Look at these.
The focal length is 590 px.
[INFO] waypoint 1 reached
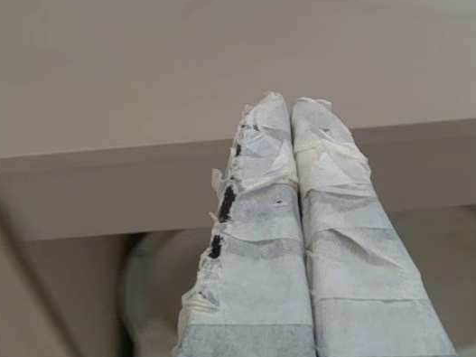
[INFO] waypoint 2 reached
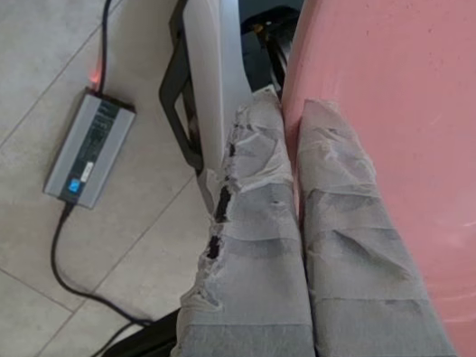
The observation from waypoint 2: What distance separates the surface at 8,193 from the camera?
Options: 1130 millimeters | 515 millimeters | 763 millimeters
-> 1130 millimeters
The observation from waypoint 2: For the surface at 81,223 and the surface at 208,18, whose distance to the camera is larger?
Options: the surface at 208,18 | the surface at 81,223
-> the surface at 81,223
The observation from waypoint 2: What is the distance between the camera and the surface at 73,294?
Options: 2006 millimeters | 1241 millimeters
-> 1241 millimeters
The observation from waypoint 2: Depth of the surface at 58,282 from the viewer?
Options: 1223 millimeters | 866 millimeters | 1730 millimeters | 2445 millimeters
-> 1223 millimeters
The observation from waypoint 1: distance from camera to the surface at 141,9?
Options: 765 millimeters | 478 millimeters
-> 478 millimeters
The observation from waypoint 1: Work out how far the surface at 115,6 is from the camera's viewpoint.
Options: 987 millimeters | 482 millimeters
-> 482 millimeters
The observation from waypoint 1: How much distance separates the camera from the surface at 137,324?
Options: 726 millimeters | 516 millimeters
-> 726 millimeters
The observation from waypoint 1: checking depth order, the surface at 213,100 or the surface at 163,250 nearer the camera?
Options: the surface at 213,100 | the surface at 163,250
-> the surface at 213,100
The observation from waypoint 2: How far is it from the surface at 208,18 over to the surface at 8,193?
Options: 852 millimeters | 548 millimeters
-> 548 millimeters
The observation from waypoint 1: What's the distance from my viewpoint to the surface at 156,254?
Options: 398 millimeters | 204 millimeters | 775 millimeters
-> 775 millimeters
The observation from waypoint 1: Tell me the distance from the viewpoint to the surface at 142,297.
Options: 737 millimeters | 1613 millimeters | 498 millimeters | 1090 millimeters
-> 737 millimeters
